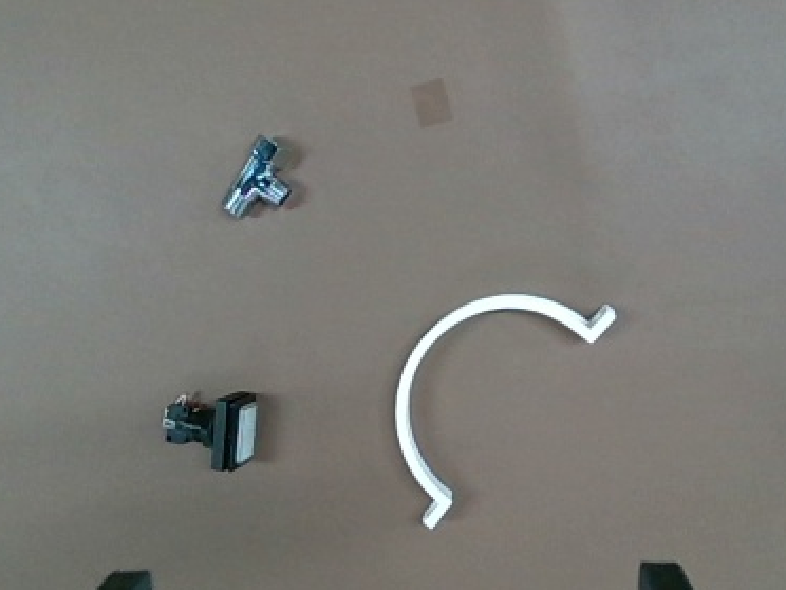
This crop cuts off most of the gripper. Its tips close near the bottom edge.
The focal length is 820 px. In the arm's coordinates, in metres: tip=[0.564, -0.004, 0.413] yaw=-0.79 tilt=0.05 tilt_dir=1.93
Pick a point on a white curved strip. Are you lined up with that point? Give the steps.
White curved strip: at (514, 301)
Where the gripper would land: (464, 321)
Error right in the picture ≈ 0.035 m
Error up in the picture ≈ 0.014 m
Picture right, in the arm's axes = (cos(yaw), sin(yaw)) = (cos(-0.79), sin(-0.79)) = (0.704, -0.710)
Picture up, in the arm's axes = (-sin(yaw), cos(yaw)) = (0.710, 0.704)
Move = error right × picture right + error up × picture up = 0.035 × (0.704, -0.710) + 0.014 × (0.710, 0.704) = (0.035, -0.015) m
New position = tip + move = (0.564, -0.004) + (0.035, -0.015) = (0.599, -0.019) m
Distance to move = √(0.035² + (-0.015)²) = 0.038 m
Lined up (within 0.02 m)? 0.038 ≥ 0.02, so no
